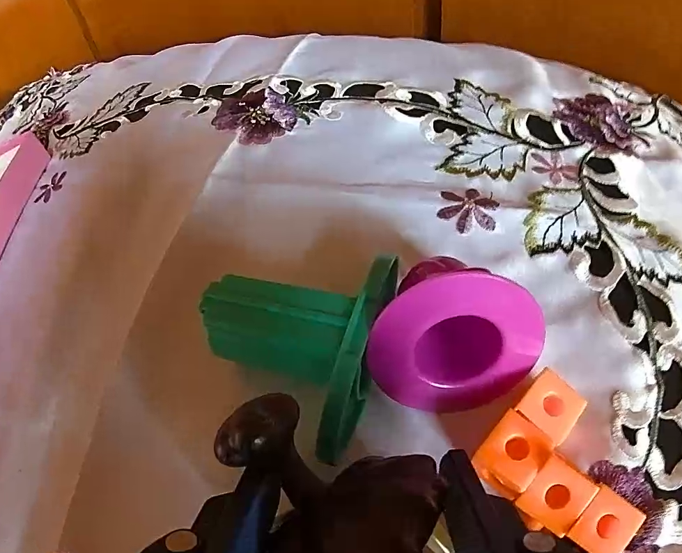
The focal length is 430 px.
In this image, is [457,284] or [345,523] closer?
[345,523]

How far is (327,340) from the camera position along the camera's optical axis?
0.413 ft

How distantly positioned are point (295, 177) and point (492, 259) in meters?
0.103

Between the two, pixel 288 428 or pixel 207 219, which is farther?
pixel 207 219

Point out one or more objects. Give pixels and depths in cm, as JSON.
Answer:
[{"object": "dark brown glossy figurine", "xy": [347, 542], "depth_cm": 7.7}]

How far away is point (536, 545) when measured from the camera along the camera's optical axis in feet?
0.216

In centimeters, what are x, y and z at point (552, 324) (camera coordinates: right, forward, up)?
(8.4, 15.4, -1.7)

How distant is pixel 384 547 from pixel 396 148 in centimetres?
18.8

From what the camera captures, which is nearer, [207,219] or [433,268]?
[433,268]

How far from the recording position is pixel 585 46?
0.284 metres

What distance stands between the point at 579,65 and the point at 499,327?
0.316 metres

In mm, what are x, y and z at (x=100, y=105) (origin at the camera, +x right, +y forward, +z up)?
(-199, 299, 151)

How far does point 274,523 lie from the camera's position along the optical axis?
3.63 inches

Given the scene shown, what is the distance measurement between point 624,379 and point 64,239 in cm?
28.6

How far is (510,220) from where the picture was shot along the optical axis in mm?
183

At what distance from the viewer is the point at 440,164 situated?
20.6cm

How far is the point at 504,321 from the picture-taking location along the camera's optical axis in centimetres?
12.0

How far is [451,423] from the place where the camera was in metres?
0.137
